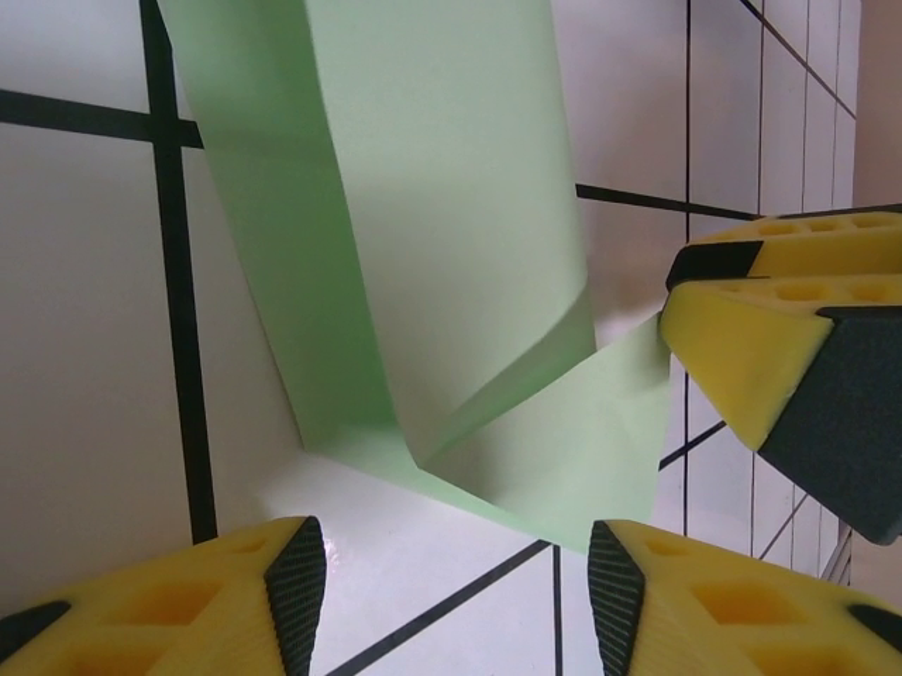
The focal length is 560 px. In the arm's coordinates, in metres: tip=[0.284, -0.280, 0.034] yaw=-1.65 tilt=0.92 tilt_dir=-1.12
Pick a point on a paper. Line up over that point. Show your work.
Paper: at (409, 240)
Where the gripper would land: (360, 509)
Error right in the picture ≈ 0.012 m
Error up in the picture ≈ 0.054 m
Picture right, in the arm's axes = (cos(yaw), sin(yaw)) = (cos(-1.65), sin(-1.65)) = (-0.079, -0.997)
Picture up, in the arm's axes = (-sin(yaw), cos(yaw)) = (0.997, -0.079)
Move = error right × picture right + error up × picture up = 0.012 × (-0.079, -0.997) + 0.054 × (0.997, -0.079) = (0.053, -0.016) m
Goal = tip + move = (0.284, -0.280) + (0.053, -0.016) = (0.337, -0.296) m
Distance to move = √(0.053² + (-0.016)²) = 0.055 m
Lined up before moving (within 0.02 m)? 0.055 ≥ 0.02, so no
